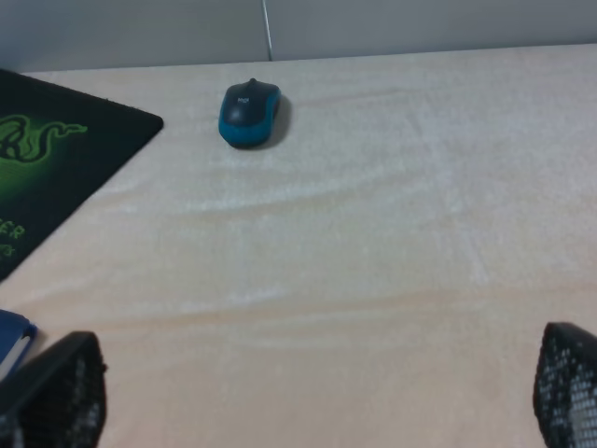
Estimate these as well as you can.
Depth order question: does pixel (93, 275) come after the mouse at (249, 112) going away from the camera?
no
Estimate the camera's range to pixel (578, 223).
As far as I can tell, pixel (578, 223) is 0.463 meters from the camera.
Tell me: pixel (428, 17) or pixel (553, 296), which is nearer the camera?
For pixel (428, 17) versus pixel (553, 296), closer to the camera is pixel (553, 296).
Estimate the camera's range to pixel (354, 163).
Pixel (354, 163) appears at a camera distance of 0.537 meters.
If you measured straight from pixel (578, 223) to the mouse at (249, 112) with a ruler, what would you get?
Measured point to point, pixel (578, 223) and the mouse at (249, 112) are 0.308 meters apart.
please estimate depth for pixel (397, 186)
The estimated depth of pixel (397, 186) from the camera is 0.511 meters.
